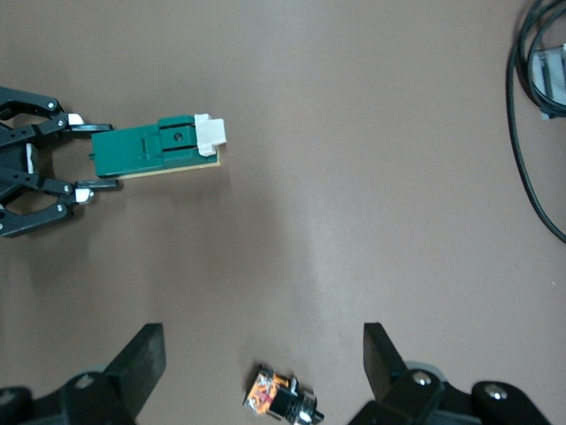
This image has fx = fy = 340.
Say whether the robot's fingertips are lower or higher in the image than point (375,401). higher
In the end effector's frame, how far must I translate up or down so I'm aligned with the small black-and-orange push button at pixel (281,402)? down: 5.5 in
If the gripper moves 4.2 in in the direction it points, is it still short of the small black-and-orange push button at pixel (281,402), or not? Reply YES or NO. YES
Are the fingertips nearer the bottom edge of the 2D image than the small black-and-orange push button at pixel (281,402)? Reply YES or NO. NO
